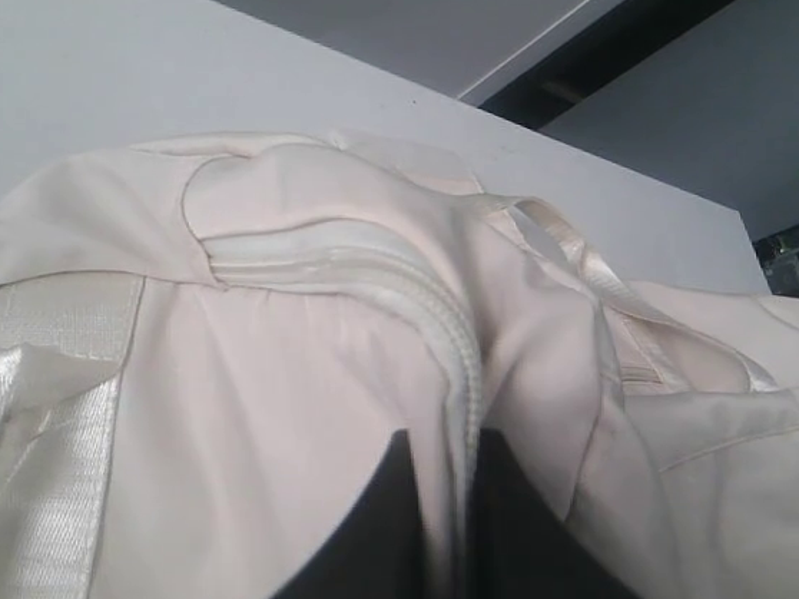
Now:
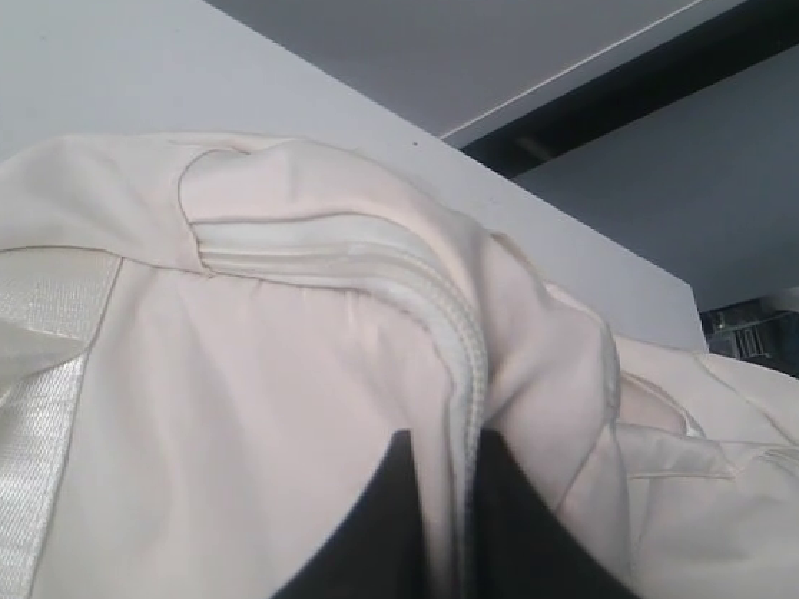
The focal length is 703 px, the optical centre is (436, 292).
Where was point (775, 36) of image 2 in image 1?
out of view
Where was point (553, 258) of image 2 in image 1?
[581, 204]
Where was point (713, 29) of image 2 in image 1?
out of view
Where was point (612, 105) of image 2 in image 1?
[634, 33]
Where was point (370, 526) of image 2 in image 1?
on the gripper
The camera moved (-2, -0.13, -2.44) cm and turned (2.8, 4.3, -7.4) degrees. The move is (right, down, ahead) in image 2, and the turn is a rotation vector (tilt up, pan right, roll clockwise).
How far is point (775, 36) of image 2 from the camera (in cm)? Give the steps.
Match in image 1: out of view, so can't triangulate
Estimated depth ≈ 102.1 cm
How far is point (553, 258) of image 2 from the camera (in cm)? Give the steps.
Match in image 1: (581, 204)
Lens distortion: small
Corrected for the turn = (581, 204) rotated by (-2.8, -4.3, 7.4) degrees = (534, 255)
Parallax in x = 534 - 553 = -19 px
Pixels from centre = 534 - 436 = 98 px
Depth = (focal length * move right - pixels from centre * move ahead) / parallax = (703 * (-2) - 98 * (-2.44)) / (-19) = (-1406 - (-239.12)) / (-19) = -1166.88 / (-19) = 61.4 cm
